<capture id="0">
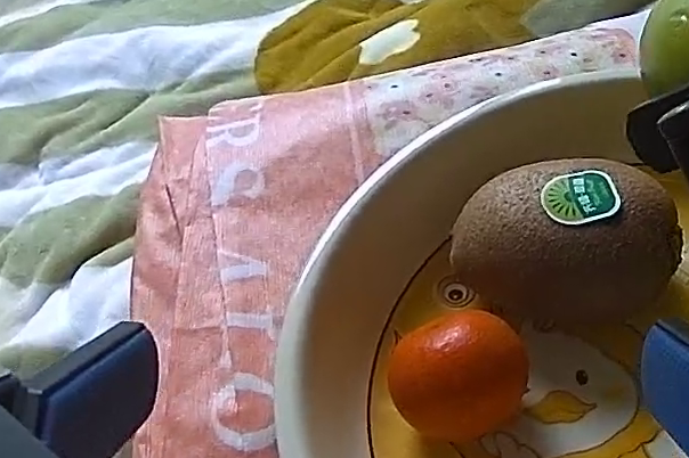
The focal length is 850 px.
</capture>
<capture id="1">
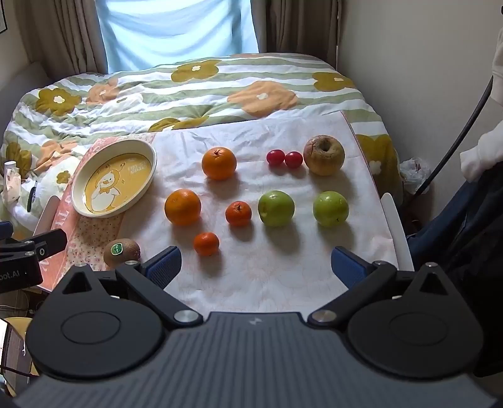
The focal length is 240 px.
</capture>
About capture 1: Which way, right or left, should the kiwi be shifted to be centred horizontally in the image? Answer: Right.
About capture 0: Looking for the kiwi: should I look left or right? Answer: Right.
